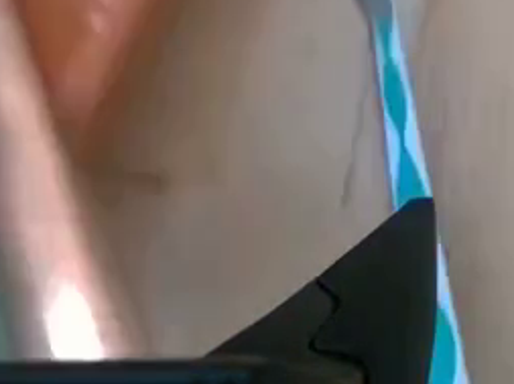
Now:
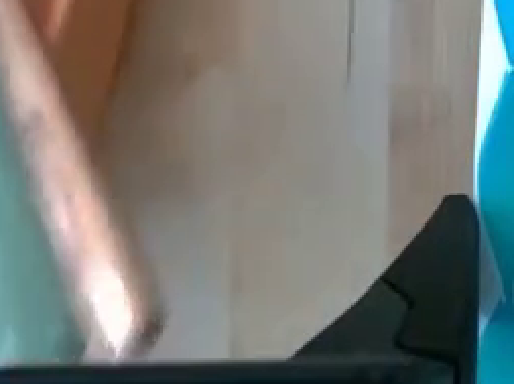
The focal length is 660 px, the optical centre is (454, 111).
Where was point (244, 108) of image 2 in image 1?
[221, 232]
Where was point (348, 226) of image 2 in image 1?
hidden
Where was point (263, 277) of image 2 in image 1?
out of view
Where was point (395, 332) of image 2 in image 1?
on the gripper
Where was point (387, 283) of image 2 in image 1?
on the gripper
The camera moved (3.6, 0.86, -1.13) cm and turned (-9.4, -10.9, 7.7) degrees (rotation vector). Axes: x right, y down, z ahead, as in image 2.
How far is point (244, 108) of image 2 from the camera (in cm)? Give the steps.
Match in image 1: (221, 232)
Lens distortion: small
Corrected for the turn = (221, 232) rotated by (9.4, 10.9, -7.7) degrees = (368, 139)
Disparity in x = 368 − 244 = 124 px
Pixels from centre = 368 − 454 = -86 px
Depth = (focal length × move right − pixels from centre × move ahead) / disparity = (660 × 3.6 − (-86) × (-1.13)) / 124 = (2376 − 97.18) / 124 = 2278.82 / 124 = 18.4 cm
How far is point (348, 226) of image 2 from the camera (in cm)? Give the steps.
Match in image 1: hidden, so can't triangulate
Depth by eye ≈ 18.6 cm
